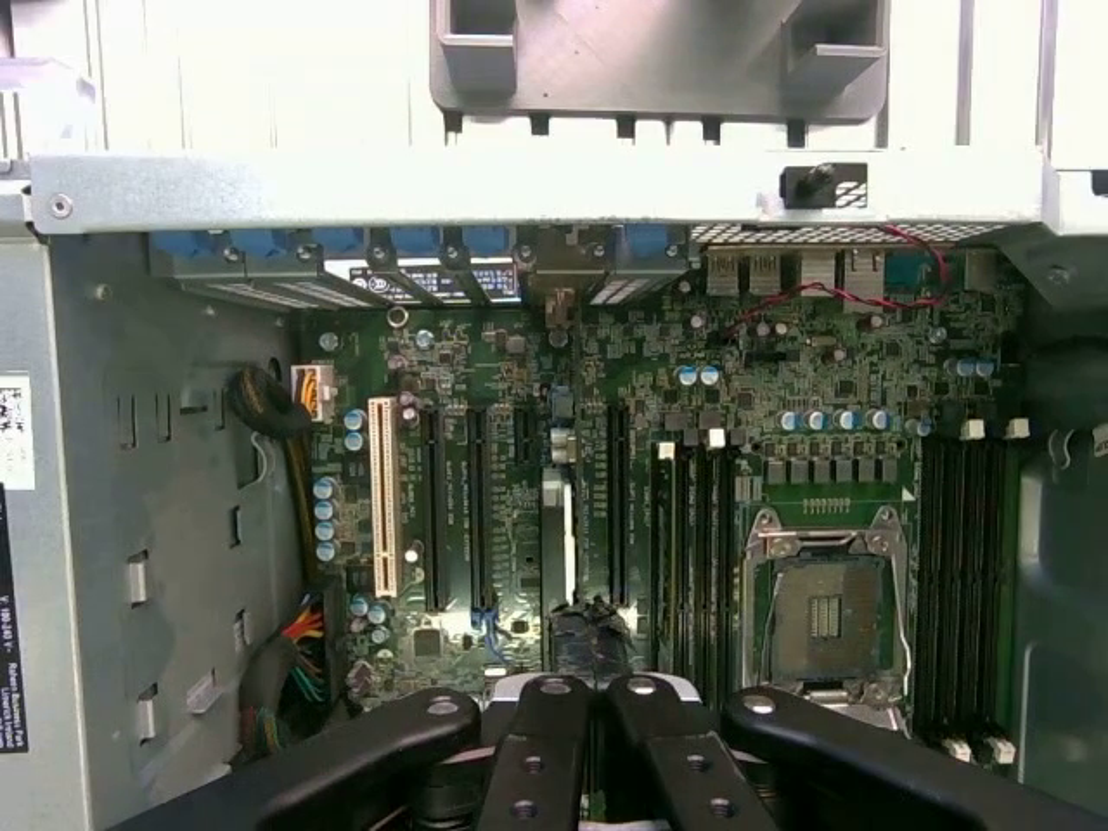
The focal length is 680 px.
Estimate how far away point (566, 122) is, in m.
0.310
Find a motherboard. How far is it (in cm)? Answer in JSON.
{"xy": [670, 480], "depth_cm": 27.9}
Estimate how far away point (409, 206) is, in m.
0.148
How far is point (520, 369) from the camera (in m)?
0.301
